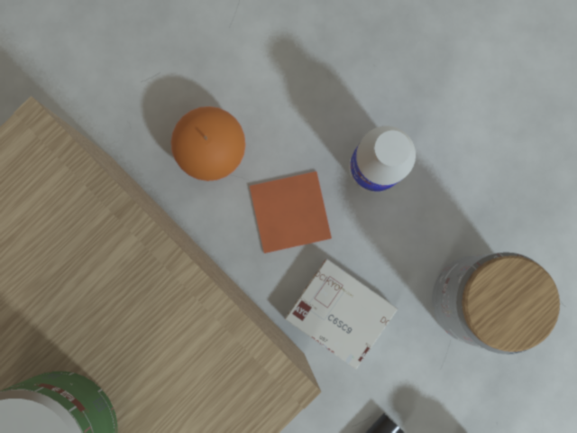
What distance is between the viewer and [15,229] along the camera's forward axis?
24.14 inches

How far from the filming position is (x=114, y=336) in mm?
610

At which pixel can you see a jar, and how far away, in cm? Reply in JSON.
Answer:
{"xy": [497, 301], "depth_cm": 77.8}

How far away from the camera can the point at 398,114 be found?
935 millimetres

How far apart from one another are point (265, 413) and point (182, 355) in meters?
0.064

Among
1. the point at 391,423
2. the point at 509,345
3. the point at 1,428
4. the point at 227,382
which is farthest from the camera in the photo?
the point at 391,423

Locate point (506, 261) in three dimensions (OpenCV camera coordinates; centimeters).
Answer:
(17.7, 3.6, 78.1)

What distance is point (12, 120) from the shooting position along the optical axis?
618 mm

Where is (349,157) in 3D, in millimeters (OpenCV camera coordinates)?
(59, -57, 932)

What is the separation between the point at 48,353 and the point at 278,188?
1.197 ft

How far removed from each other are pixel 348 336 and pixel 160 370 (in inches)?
12.47

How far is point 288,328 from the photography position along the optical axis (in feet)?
3.019

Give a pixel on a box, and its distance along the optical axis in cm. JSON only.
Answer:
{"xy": [341, 313], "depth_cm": 89.6}

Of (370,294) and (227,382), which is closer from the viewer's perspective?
(227,382)

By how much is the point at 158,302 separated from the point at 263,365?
78mm

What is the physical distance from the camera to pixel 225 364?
610mm

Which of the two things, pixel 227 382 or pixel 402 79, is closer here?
pixel 227 382

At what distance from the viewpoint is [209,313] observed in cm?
61.2

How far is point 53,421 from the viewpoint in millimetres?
498
